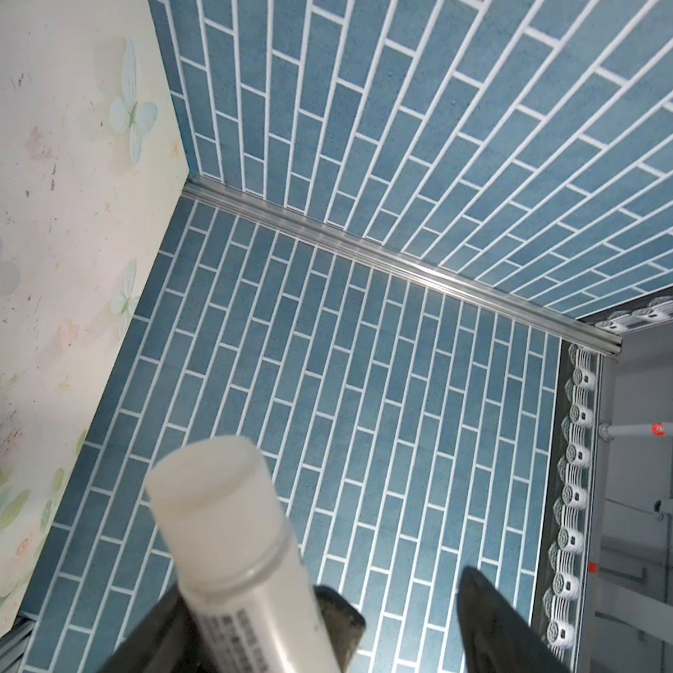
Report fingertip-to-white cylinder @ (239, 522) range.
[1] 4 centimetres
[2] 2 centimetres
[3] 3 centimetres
[1]
